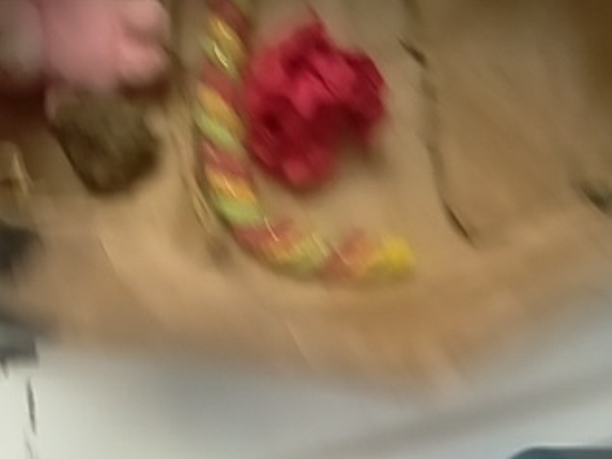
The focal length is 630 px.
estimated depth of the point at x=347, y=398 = 27.0 cm
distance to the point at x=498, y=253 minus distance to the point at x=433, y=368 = 13.6 cm
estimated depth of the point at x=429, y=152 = 28.7 cm
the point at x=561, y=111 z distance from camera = 29.1 cm
